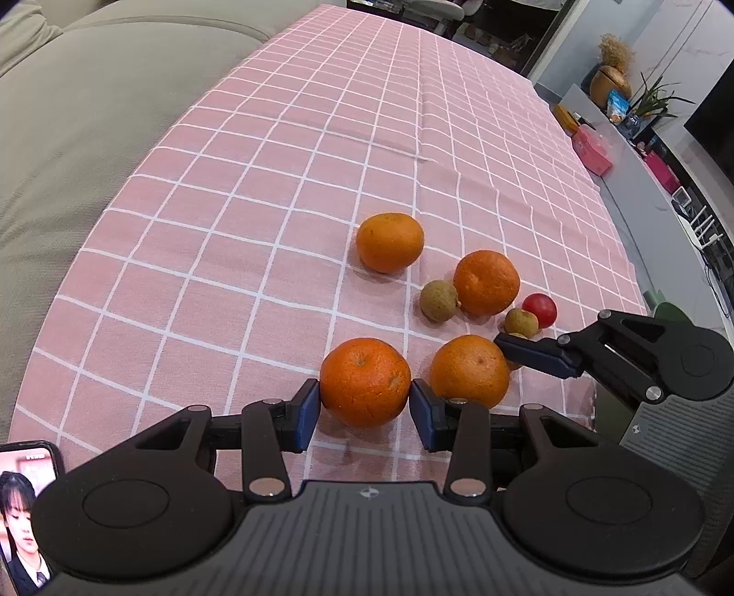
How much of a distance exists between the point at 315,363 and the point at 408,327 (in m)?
0.066

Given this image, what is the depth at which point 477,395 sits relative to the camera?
17.1cm

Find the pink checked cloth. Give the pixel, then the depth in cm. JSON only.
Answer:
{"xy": [257, 220], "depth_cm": 22.4}

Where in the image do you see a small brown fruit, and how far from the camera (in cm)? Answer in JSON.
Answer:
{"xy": [439, 300], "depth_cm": 21.1}

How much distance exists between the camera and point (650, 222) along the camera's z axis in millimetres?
1246

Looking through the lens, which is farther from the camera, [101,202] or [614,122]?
[614,122]

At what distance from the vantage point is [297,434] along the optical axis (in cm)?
10.1

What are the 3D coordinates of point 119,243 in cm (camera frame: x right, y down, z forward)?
(-16.9, -4.1, 18.2)

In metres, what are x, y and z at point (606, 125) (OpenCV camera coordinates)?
(1.527, -1.153, 1.566)

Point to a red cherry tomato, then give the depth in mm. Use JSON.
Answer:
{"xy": [539, 309], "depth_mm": 238}

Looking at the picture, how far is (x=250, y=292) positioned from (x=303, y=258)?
43 mm

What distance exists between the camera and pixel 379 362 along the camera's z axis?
143 millimetres

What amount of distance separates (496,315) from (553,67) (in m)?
2.939

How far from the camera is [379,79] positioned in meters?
0.402

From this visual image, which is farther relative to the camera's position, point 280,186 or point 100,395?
point 280,186

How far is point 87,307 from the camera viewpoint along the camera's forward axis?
6.13 inches

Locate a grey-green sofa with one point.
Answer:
[82,114]

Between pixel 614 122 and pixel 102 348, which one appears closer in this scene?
pixel 102 348

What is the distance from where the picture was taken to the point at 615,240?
1.294 ft

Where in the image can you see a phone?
[25,499]

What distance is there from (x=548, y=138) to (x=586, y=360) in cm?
53.8

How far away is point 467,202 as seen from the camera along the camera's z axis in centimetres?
30.5
